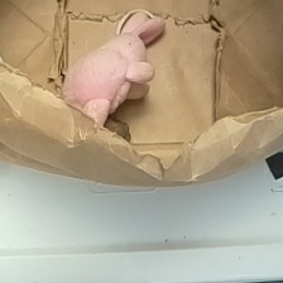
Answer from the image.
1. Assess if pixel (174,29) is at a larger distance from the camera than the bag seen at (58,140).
yep
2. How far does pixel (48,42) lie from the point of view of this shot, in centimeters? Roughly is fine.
Its depth is about 29 centimeters.
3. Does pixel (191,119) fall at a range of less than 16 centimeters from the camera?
nope
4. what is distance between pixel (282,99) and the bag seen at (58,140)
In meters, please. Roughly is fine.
It comes to 0.19 meters.
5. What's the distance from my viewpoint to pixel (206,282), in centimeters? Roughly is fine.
The camera is 28 centimeters from pixel (206,282).
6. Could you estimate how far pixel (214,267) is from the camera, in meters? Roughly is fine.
Estimated at 0.28 meters.
